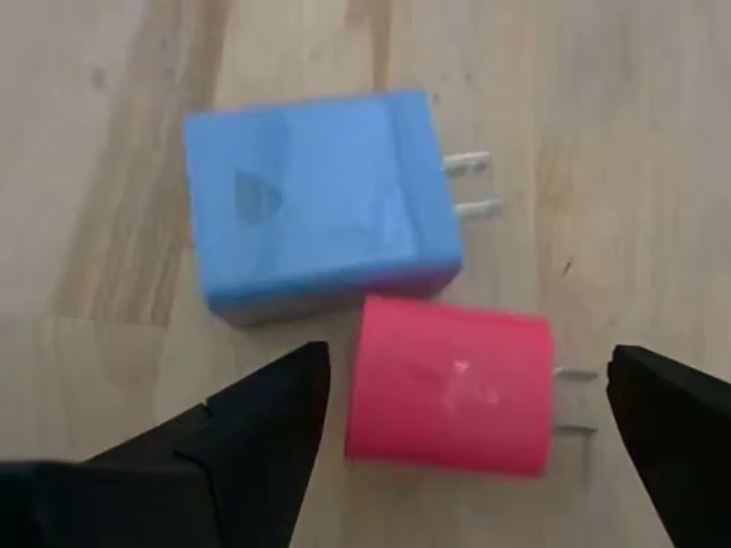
> I need the width of the red charger at pixel x=451, y=385.
0.038 m
> Find the distance between the light blue charger at pixel x=322, y=201 and the red charger at pixel x=451, y=385.
0.046 m
> Depth reading at the light blue charger at pixel x=322, y=201?
0.104 m
